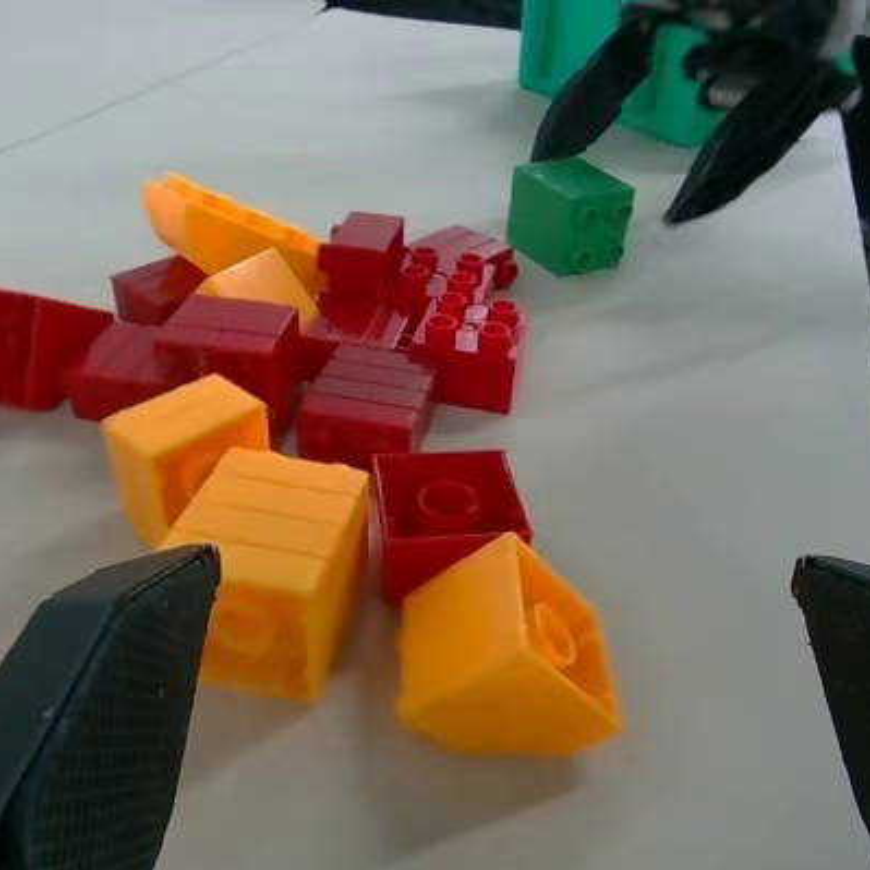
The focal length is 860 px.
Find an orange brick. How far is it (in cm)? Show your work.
Position in the image: (506, 677)
Edge pixels: (510, 535), (510, 755)
Apparent size = 755 − 535 = 220 px
Physical size ≈ 3.9 cm
Depth = focal length × physical size / apparent size = 860 × 3.9 / 220 = 15.2 cm
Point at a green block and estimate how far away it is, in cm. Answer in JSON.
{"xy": [570, 212], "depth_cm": 30.8}
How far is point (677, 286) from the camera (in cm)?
32.1
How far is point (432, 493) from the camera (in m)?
0.182
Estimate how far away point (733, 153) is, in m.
0.311
